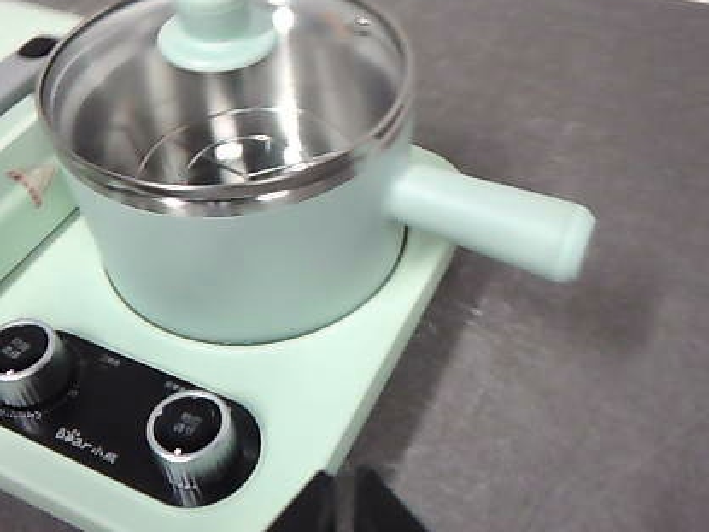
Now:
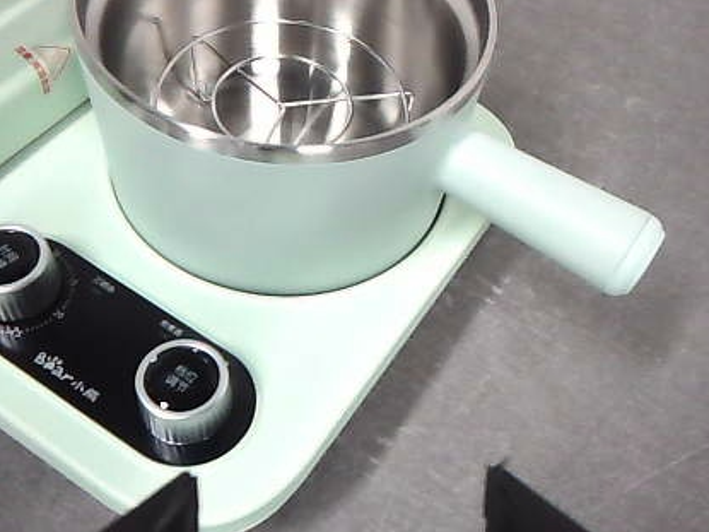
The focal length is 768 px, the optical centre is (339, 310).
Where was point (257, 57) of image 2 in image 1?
[218, 143]
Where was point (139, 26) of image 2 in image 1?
[111, 135]
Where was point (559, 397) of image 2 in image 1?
[551, 397]
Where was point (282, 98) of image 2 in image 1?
[248, 171]
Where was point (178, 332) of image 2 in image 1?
[181, 389]
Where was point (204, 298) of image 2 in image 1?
[202, 356]
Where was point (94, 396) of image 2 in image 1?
[113, 458]
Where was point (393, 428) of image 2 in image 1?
[400, 452]
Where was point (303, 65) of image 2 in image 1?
[260, 143]
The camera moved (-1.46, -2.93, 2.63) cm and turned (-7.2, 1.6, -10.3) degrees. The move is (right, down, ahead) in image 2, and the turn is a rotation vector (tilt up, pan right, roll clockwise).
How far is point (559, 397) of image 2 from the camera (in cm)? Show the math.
Match in image 1: (551, 397)
Lens distortion: small
Without the rotation = (551, 397) rotated by (7.2, -1.6, 10.3) degrees = (516, 334)
Parallax in y = 334 - 397 = -63 px
Pixels from centre = 334 - 310 = 24 px
Depth = (focal length * move down - pixels from centre * move ahead) / parallax = (768 * (-2.93) - 24 * 2.63) / (-63) = (-2250.24 - 63.12) / (-63) = -2313.36 / (-63) = 36.7 cm
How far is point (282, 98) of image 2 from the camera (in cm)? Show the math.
Match in image 1: (248, 171)
Lens distortion: small
Without the rotation = (248, 171) rotated by (7.2, -1.6, 10.3) degrees = (259, 52)
Parallax in y = 52 - 98 = -46 px
Pixels from centre = 52 - 310 = -258 px
Depth = (focal length * move down - pixels from centre * move ahead) / parallax = (768 * (-2.93) - (-258) * 2.63) / (-46) = (-2250.24 - (-678.54)) / (-46) = -1571.7 / (-46) = 34.2 cm
